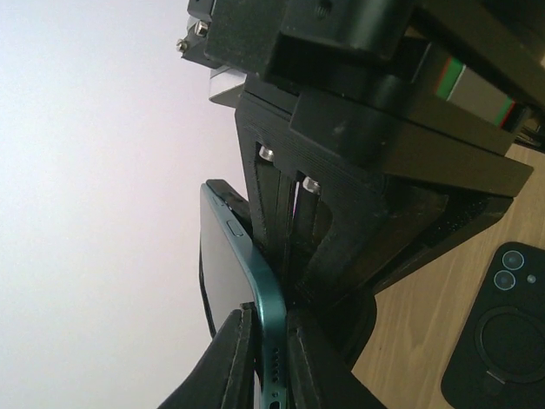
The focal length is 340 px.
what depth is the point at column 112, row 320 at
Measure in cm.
About 44.7 cm
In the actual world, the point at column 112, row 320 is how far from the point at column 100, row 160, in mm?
About 212 mm
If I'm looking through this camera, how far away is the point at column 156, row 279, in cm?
About 46.9 cm
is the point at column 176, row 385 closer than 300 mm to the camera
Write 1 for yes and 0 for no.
0
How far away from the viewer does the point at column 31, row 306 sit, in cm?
About 40.1 cm
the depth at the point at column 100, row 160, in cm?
About 42.3 cm
